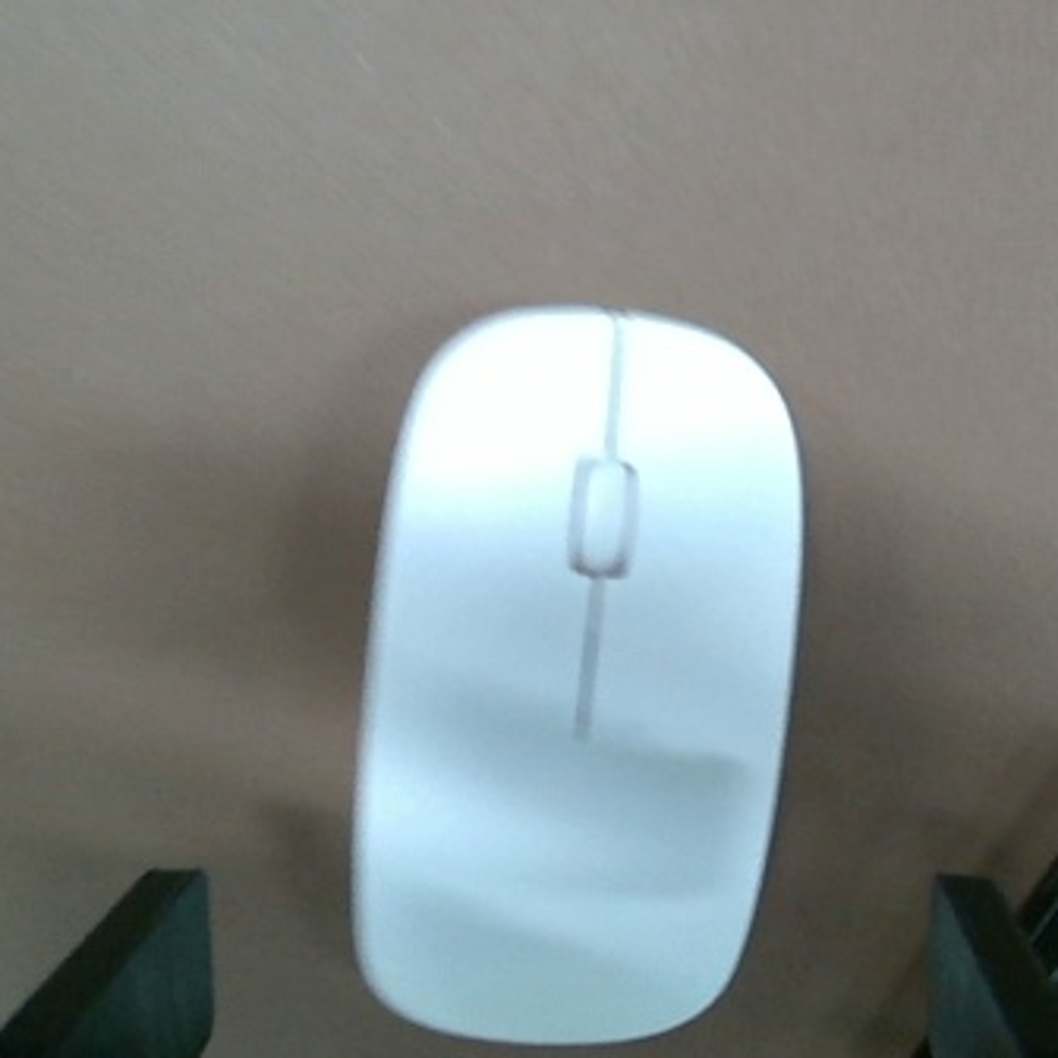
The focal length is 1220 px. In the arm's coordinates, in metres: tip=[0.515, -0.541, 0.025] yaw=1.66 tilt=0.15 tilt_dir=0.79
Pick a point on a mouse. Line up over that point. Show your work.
Mouse: at (587, 672)
Where the gripper would land: (568, 840)
Gap right in the image ~ 0.003 m
Gap up in the image ~ 0.027 m
Image right, in the arm's axes = (cos(yaw), sin(yaw)) = (cos(1.66), sin(1.66)) = (-0.089, 0.996)
Image up, in the arm's axes = (-sin(yaw), cos(yaw)) = (-0.996, -0.089)
Move = gap right * image right + gap up * image up = 0.003 * (-0.089, 0.996) + 0.027 * (-0.996, -0.089) = (-0.027, 0.001) m
New position = tip + move = (0.515, -0.541) + (-0.027, 0.001) = (0.488, -0.540) m
Length of the move = sqrt((-0.027)**2 + 0.001**2) = 0.027 m
Lined up before moving (within 0.02 m)? 0.027 >= 0.02, so no
